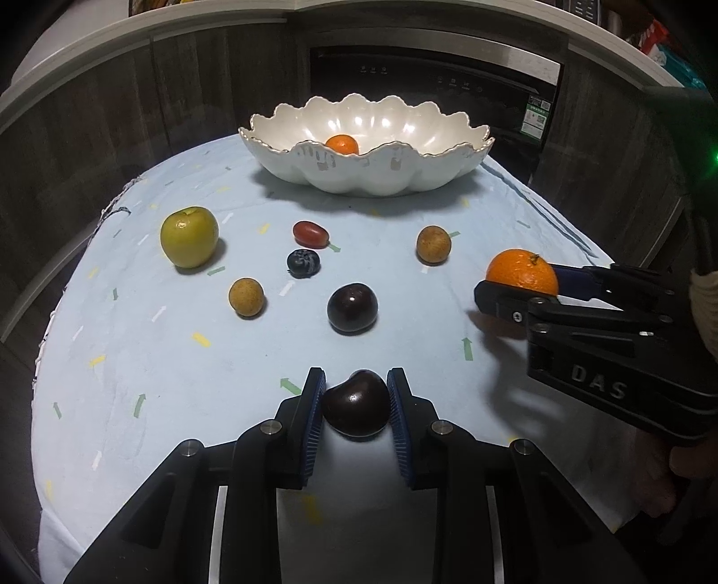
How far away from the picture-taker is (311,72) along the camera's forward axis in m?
0.524

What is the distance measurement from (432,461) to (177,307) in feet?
0.587

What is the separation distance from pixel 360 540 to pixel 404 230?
0.695 feet

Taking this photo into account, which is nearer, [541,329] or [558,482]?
[558,482]

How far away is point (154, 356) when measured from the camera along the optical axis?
0.137 metres

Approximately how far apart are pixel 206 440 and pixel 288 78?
2.625ft

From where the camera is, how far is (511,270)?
134mm

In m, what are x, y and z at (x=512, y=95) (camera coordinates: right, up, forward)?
(0.291, 0.387, 0.330)

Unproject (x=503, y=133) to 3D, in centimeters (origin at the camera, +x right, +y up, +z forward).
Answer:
(29.1, 33.6, 39.9)

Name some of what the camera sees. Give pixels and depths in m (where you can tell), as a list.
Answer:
- small mandarin (342,145): 0.240 m
- green apple (190,243): 0.165 m
- red grape (311,234): 0.196 m
- blueberry (304,263): 0.175 m
- sleeve (705,306)
- light-blue cloth (135,351): 0.138 m

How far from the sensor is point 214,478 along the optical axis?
61 millimetres

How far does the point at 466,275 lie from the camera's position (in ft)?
0.608

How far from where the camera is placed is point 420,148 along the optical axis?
328mm

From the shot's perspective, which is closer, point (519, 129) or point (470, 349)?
point (470, 349)

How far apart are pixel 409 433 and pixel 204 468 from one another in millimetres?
62

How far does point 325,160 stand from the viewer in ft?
0.613

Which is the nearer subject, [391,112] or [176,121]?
[391,112]

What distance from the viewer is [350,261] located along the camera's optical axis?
19.2 cm
